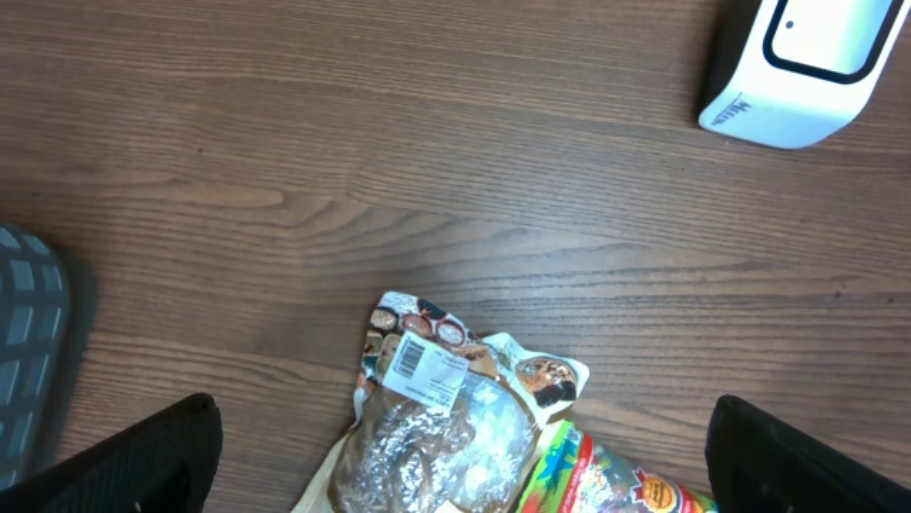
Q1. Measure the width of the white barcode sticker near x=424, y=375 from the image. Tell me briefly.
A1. Side to side, the width of the white barcode sticker near x=424, y=375 is about 1.9 inches.

